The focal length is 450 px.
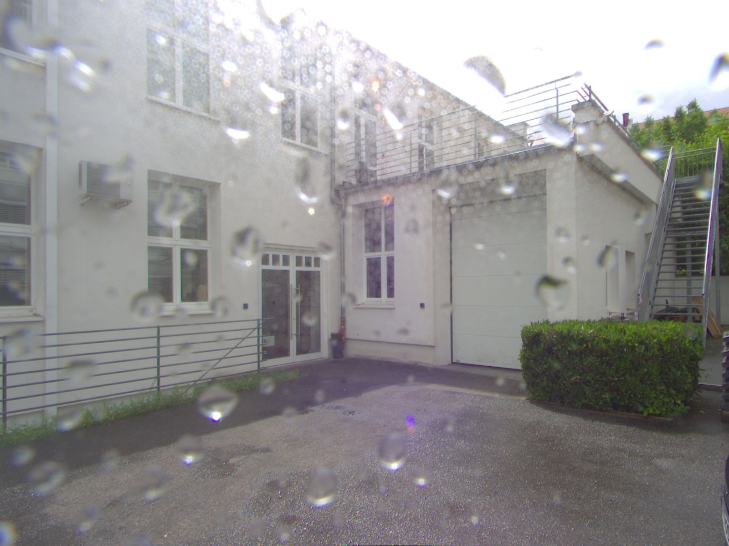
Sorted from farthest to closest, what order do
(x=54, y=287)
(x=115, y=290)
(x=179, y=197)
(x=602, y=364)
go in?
(x=179, y=197), (x=115, y=290), (x=54, y=287), (x=602, y=364)

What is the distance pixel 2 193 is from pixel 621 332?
10.1 meters

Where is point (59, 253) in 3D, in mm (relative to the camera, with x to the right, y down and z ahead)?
(-4541, -272, 6987)

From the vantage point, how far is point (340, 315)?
11275 mm

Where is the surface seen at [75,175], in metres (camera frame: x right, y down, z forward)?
(-4.45, -1.45, 7.25)

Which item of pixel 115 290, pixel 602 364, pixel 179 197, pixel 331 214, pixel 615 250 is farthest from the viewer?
pixel 331 214

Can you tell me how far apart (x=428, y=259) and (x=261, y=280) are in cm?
360

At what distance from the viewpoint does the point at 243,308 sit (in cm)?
925

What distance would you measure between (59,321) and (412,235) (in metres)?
6.44

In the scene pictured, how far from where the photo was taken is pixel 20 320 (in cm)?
663

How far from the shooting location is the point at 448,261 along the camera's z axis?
9.85 m

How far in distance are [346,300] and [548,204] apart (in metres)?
5.28

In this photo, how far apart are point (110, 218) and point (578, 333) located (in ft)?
24.0

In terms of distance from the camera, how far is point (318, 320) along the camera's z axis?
1168 cm

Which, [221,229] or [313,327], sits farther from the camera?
[313,327]

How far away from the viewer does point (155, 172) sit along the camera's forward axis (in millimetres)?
8292

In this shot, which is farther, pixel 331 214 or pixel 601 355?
pixel 331 214

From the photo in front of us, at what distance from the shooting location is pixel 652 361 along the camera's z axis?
16.3ft

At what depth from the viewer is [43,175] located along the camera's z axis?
7.05 meters

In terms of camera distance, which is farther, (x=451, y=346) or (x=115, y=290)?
(x=451, y=346)

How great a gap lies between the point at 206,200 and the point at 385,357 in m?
5.04

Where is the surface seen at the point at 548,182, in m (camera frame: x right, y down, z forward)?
(3.26, -1.55, 7.77)

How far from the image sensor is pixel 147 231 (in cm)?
797
